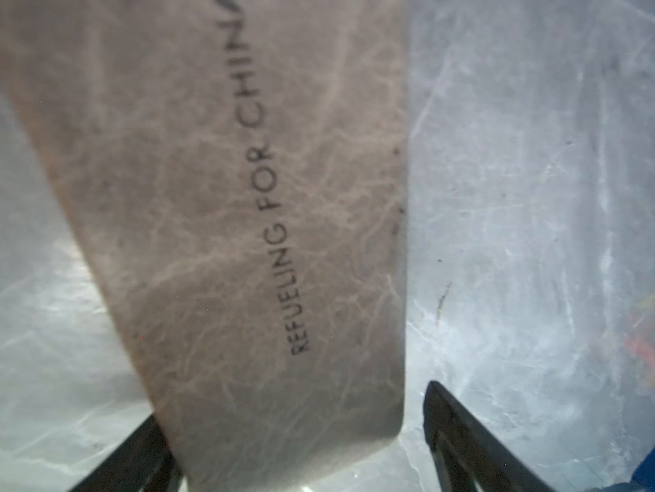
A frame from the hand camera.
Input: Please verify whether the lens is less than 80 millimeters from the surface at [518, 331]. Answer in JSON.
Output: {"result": false}
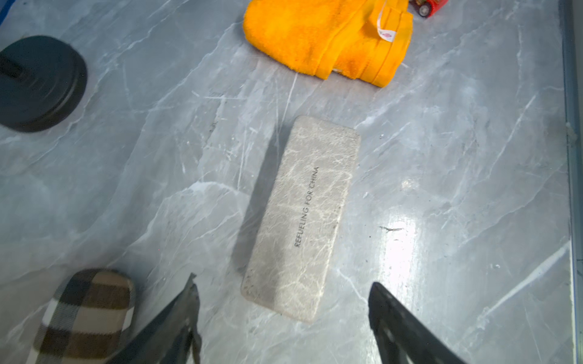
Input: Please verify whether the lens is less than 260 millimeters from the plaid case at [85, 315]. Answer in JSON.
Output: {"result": true}
